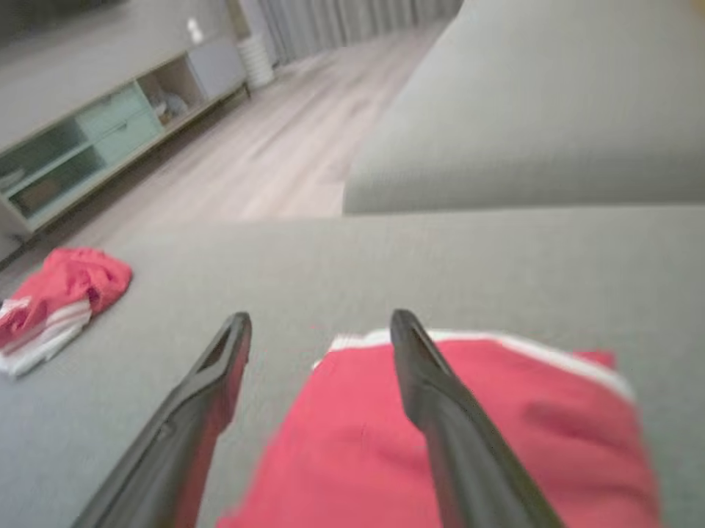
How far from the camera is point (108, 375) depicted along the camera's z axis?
12.14 inches

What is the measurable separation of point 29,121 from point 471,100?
2.365 metres

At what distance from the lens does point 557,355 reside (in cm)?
16.8

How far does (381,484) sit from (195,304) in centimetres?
27.7

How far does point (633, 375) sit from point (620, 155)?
347mm

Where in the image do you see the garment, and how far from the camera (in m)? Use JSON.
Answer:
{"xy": [534, 424], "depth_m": 0.140}

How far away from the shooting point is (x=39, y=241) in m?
1.895

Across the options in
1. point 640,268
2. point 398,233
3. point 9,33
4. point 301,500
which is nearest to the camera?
point 301,500

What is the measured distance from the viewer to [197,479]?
0.063 metres

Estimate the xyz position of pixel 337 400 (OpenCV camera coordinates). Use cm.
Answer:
(-0.8, 7.0, 18.2)

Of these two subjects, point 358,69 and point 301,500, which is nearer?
point 301,500

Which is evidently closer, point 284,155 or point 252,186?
point 252,186

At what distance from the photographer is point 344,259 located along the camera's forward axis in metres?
0.347

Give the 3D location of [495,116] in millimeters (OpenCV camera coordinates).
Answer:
(201, -209, 551)

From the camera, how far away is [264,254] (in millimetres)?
397

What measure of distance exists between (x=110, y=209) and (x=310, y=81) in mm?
1704

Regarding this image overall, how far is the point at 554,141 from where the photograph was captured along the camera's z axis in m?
0.481

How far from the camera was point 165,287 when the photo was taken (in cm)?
40.1
